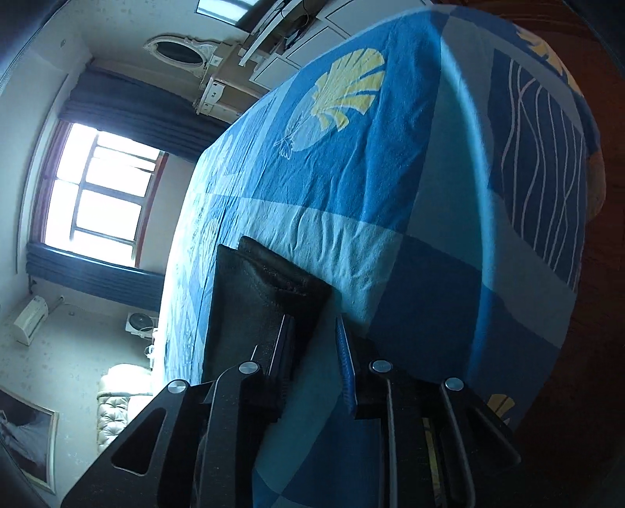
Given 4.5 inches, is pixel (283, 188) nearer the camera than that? nope
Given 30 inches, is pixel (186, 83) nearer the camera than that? nope
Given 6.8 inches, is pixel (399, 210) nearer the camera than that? yep
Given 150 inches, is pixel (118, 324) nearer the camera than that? yep
